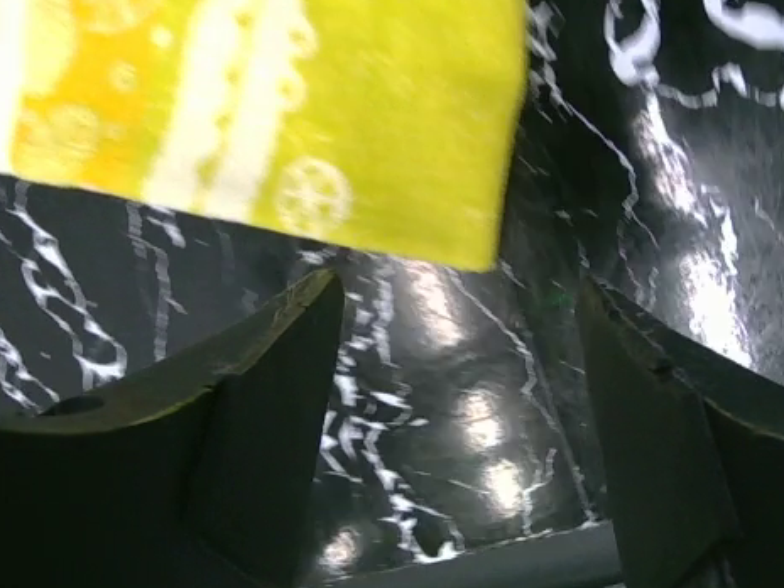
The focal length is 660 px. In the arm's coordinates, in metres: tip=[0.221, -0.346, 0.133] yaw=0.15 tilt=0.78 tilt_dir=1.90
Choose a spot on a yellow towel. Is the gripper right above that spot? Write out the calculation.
Yellow towel: pixel (252, 71)
Spot straight below the gripper: (513, 233)
Error right in the picture ≈ -0.103 m
Error up in the picture ≈ 0.063 m
Picture right, in the arm's axes = (cos(yaw), sin(yaw)) = (cos(0.15), sin(0.15)) = (0.989, 0.149)
Picture up, in the arm's axes = (-sin(yaw), cos(yaw)) = (-0.149, 0.989)
Move = error right × picture right + error up × picture up = -0.103 × (0.989, 0.149) + 0.063 × (-0.149, 0.989) = (-0.111, 0.047) m
Goal = tip + move = (0.221, -0.346) + (-0.111, 0.047) = (0.110, -0.299) m
Distance to move = √((-0.111)² + 0.047²) = 0.121 m
Lined up (within 0.02 m)? 0.121 ≥ 0.02, so no
